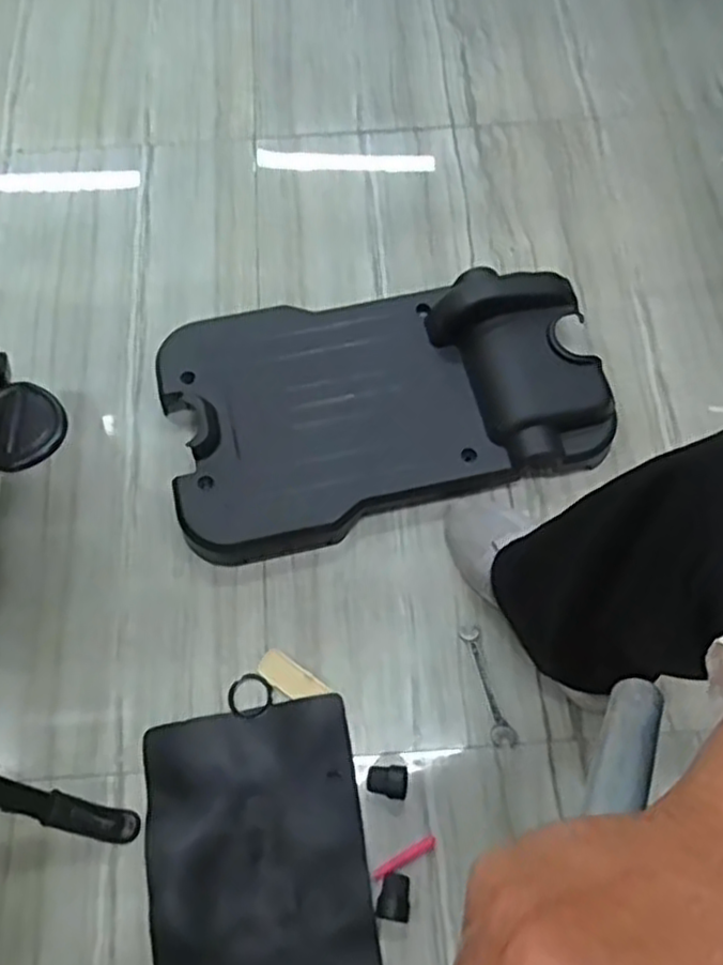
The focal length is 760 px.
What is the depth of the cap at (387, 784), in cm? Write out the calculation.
Opposite edges: (366, 782), (408, 782)
Real size parallel to the image plane ≈ 3.9 cm
Apparent size = 408 - 366 = 42 px
Distance from the camera = focal length * real size / apparent size = 760 * 3.9 / 42 = 70.6 cm
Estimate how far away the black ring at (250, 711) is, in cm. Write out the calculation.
Opposite edges: (227, 696), (273, 696)
Real size parallel to the image plane ≈ 4.5 cm
Apparent size = 273 - 227 = 46 px
Distance from the camera = focal length * real size / apparent size = 760 * 4.5 / 46 = 74.3 cm
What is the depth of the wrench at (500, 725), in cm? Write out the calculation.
Opposite edges: (468, 627), (508, 747)
Real size parallel to the image plane ≈ 12.4 cm
Apparent size = sqrt((508 - 468)^2 + (747 - 627)^2) = 126 px
Distance from the camera = focal length * real size / apparent size = 760 * 12.4 / 126 = 74.8 cm
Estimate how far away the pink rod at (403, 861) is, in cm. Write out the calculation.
Opposite edges: (372, 876), (435, 839)
Real size parallel to the image plane ≈ 6.8 cm
Apparent size = sqrt((435 - 372)^2 + (876 - 839)^2) = 73 px
Distance from the camera = focal length * real size / apparent size = 760 * 6.8 / 73 = 70.8 cm
